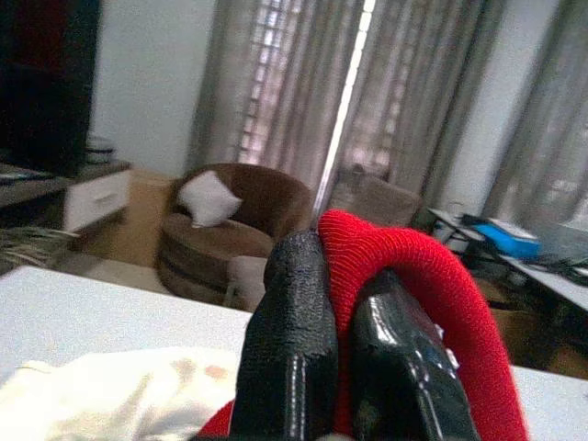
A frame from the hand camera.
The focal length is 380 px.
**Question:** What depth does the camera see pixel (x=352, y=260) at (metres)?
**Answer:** 0.072

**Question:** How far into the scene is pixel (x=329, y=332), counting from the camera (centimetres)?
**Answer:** 6.1

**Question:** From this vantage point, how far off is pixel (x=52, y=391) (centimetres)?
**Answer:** 35.3

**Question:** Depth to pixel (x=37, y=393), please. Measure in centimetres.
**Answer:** 35.1

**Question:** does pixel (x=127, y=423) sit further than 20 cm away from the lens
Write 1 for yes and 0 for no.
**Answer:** 1

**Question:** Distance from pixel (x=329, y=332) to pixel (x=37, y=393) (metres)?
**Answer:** 0.408

